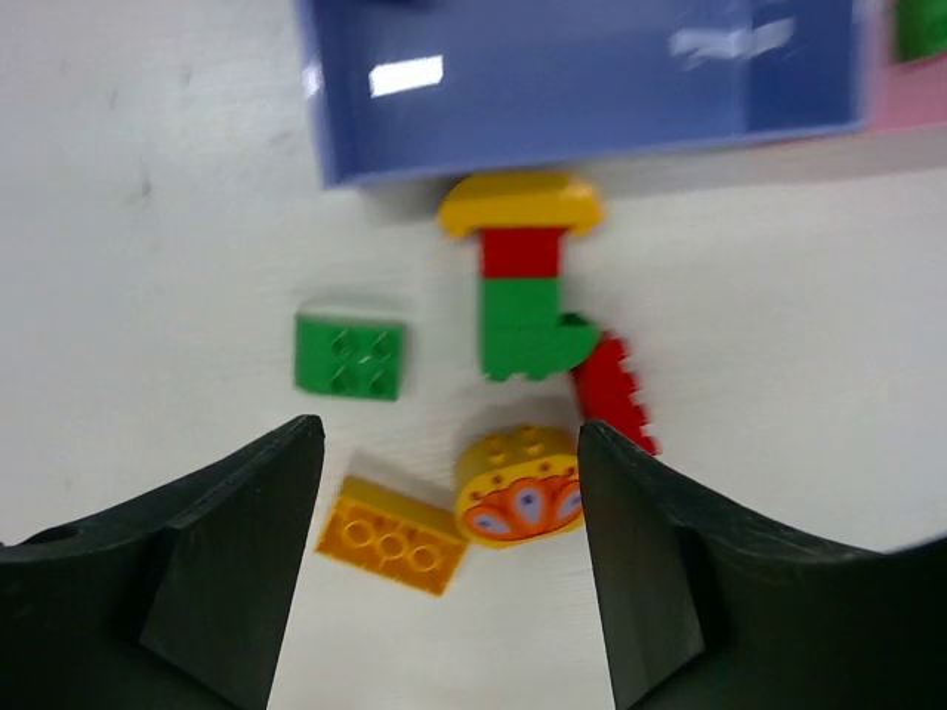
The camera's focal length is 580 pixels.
Which is safer from a crop that removes the top part of the photo, the green brick at (x=346, y=358) or the yellow brick at (x=379, y=531)? Return JSON. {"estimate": "the yellow brick"}
Reading the picture downward from its upper edge, which comes last, the green brick at (x=346, y=358) or the yellow brick at (x=379, y=531)? Return JSON. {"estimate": "the yellow brick"}
